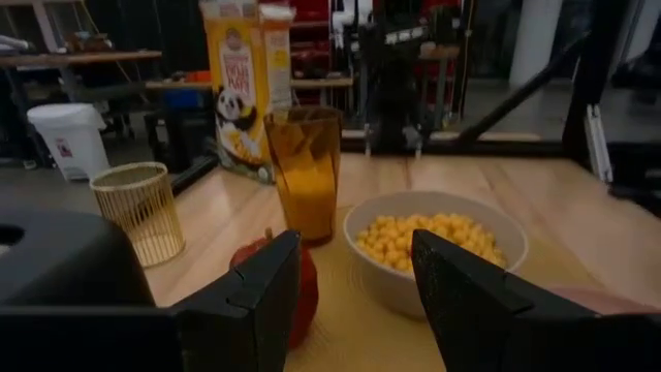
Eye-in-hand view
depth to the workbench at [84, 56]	3021 millimetres
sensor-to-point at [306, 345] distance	284 millimetres
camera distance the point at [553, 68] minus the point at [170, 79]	-2549 millimetres
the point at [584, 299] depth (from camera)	296 millimetres
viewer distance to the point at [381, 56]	539 millimetres
